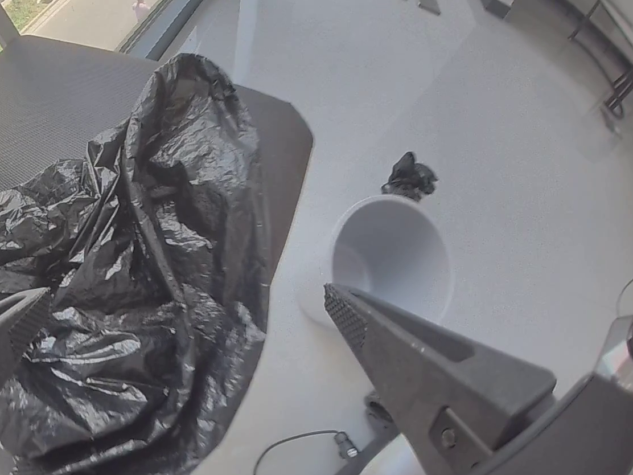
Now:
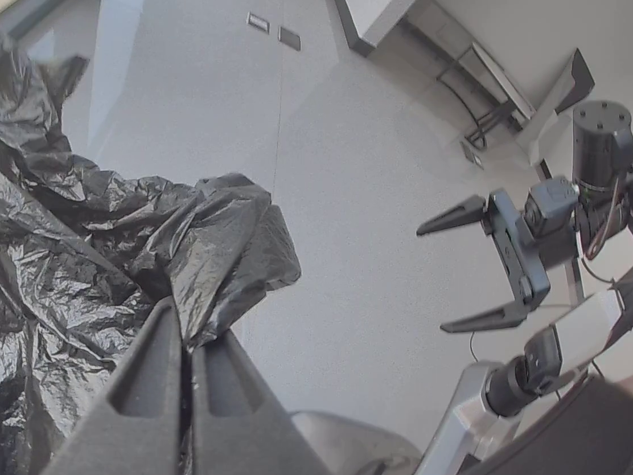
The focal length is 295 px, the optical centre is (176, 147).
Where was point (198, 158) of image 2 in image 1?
[369, 127]
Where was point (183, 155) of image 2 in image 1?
[355, 125]
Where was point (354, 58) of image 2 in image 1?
[491, 19]
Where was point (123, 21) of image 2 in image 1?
[270, 1]
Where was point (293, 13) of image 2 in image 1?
out of view
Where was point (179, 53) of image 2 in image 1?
[330, 28]
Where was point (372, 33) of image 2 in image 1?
out of view
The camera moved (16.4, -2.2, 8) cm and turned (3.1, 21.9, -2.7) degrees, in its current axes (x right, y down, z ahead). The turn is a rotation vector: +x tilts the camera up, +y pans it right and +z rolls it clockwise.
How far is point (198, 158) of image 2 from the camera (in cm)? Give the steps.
Match in image 1: (369, 127)
Lens distortion: too large to triangulate
Depth by eye ≈ 79.7 cm
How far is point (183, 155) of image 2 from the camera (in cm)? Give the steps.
Match in image 1: (355, 125)
Lens distortion: too large to triangulate
Depth by eye ≈ 78.7 cm
